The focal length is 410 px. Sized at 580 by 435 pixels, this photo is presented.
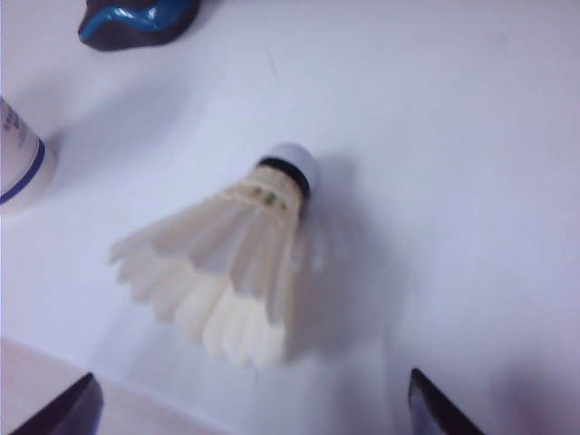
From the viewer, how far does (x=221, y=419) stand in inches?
5.77

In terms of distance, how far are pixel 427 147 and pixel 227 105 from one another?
12.0cm

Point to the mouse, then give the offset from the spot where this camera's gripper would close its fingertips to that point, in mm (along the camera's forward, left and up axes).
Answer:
(137, 21), offset (186, 98, 170)

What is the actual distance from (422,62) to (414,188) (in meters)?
0.079

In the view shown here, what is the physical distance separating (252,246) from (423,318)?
6.4 cm

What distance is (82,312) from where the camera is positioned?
19.2cm

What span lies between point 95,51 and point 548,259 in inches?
13.50

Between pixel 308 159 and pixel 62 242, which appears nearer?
pixel 308 159

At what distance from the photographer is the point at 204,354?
16.1cm

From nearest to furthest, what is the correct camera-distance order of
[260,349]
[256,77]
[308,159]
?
[260,349] < [308,159] < [256,77]

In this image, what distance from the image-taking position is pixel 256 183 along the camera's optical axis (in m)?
0.151

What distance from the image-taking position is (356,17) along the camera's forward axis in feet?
0.813

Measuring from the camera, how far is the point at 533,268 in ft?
0.460

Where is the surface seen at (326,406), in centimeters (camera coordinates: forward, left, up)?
(13.7, -1.0, -6.3)

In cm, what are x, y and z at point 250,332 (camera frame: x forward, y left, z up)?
(15.9, 1.7, -4.5)

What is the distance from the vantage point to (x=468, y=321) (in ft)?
0.451

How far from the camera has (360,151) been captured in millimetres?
192

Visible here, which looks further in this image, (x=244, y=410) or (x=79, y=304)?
(x=79, y=304)
